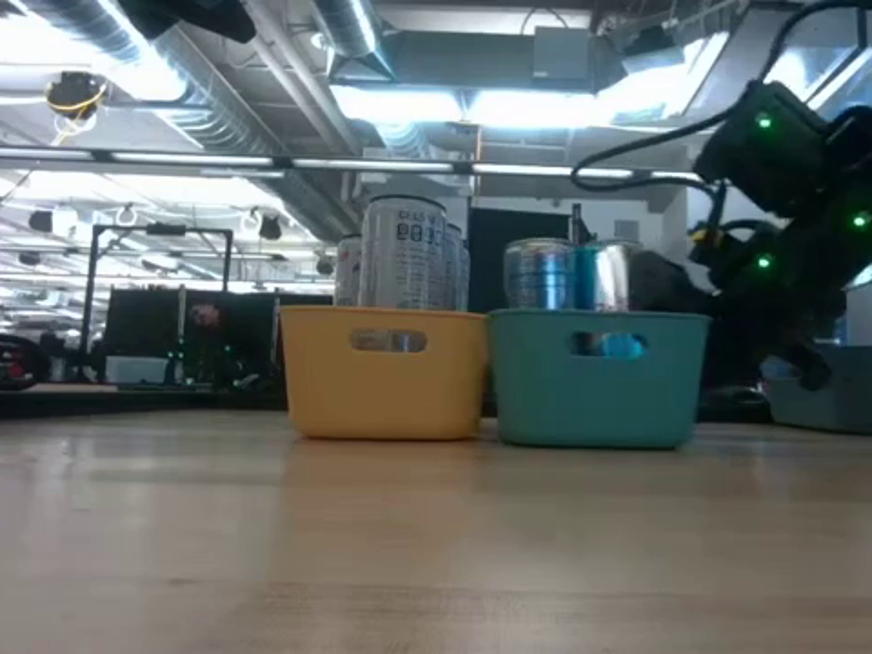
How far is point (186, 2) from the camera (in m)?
0.32
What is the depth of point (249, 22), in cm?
33.8
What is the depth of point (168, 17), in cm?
40.8
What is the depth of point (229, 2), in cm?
33.2
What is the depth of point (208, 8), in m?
0.33
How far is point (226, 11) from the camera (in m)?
0.33
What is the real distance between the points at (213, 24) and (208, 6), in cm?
1.2
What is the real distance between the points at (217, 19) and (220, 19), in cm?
0.2
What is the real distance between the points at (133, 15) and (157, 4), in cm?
5.3
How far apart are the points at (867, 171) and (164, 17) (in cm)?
49.1
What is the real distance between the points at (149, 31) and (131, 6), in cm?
2.4
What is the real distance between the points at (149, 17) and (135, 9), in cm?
3.0
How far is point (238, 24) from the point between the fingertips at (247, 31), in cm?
0.7
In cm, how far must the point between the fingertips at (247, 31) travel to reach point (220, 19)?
1.5
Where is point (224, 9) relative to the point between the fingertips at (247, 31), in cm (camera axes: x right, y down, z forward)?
-0.8, -0.6, -1.2
